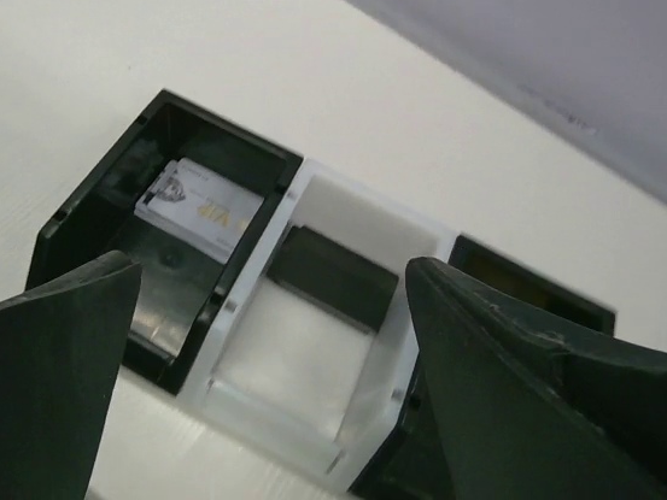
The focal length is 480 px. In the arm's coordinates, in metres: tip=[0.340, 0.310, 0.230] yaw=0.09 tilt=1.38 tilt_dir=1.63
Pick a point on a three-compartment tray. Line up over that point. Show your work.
Three-compartment tray: pixel (258, 237)
Spot straight below the gripper: (228, 378)
Error right in the picture ≈ 0.011 m
Error up in the picture ≈ 0.076 m
Picture right, in the arm's axes = (cos(yaw), sin(yaw)) = (cos(0.09), sin(0.09)) = (0.996, 0.090)
Picture up, in the arm's axes = (-sin(yaw), cos(yaw)) = (-0.090, 0.996)
Move = error right · picture right + error up · picture up = 0.011 · (0.996, 0.090) + 0.076 · (-0.090, 0.996) = (0.004, 0.077) m
Goal = tip + move = (0.340, 0.310) + (0.004, 0.077) = (0.344, 0.387) m
Length of the move = √(0.004² + 0.077²) = 0.077 m
Lined up before moving (within 0.02 m)? 0.077 ≥ 0.02, so no
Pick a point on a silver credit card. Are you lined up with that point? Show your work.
Silver credit card: pixel (200, 209)
Spot straight below the gripper: (228, 378)
Error right in the picture ≈ -0.031 m
Error up in the picture ≈ 0.128 m
Picture right, in the arm's axes = (cos(yaw), sin(yaw)) = (cos(0.09), sin(0.09)) = (0.996, 0.090)
Picture up, in the arm's axes = (-sin(yaw), cos(yaw)) = (-0.090, 0.996)
Move = error right · picture right + error up · picture up = -0.031 · (0.996, 0.090) + 0.128 · (-0.090, 0.996) = (-0.042, 0.125) m
Goal = tip + move = (0.340, 0.310) + (-0.042, 0.125) = (0.298, 0.435) m
Length of the move = √((-0.042)² + 0.125²) = 0.132 m
Lined up (within 0.02 m)? 0.132 ≥ 0.02, so no
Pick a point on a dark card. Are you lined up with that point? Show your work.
Dark card: pixel (331, 275)
Spot straight below the gripper: (228, 378)
Error right in the picture ≈ 0.076 m
Error up in the picture ≈ 0.078 m
Picture right, in the arm's axes = (cos(yaw), sin(yaw)) = (cos(0.09), sin(0.09)) = (0.996, 0.090)
Picture up, in the arm's axes = (-sin(yaw), cos(yaw)) = (-0.090, 0.996)
Move = error right · picture right + error up · picture up = 0.076 · (0.996, 0.090) + 0.078 · (-0.090, 0.996) = (0.069, 0.085) m
Goal = tip + move = (0.340, 0.310) + (0.069, 0.085) = (0.409, 0.395) m
Length of the move = √(0.069² + 0.085²) = 0.109 m
Lined up (within 0.02 m)? 0.109 ≥ 0.02, so no
